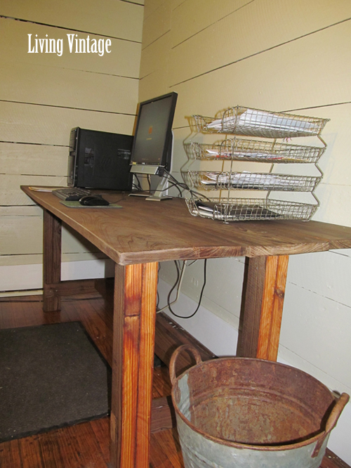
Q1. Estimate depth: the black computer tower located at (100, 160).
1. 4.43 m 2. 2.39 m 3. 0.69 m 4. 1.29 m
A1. 2

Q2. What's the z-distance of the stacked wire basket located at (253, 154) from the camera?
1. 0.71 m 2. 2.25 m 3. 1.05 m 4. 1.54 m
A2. 4

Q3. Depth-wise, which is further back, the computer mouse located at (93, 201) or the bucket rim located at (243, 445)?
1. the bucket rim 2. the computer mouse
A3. 2

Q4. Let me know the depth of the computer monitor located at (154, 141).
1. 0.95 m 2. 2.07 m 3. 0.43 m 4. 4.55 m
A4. 2

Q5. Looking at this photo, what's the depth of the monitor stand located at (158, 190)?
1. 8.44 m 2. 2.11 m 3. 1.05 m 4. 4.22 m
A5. 2

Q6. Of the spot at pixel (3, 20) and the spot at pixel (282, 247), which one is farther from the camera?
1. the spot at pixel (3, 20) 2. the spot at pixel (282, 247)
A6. 1

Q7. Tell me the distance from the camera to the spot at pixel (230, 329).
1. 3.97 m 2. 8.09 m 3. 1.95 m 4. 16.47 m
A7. 3

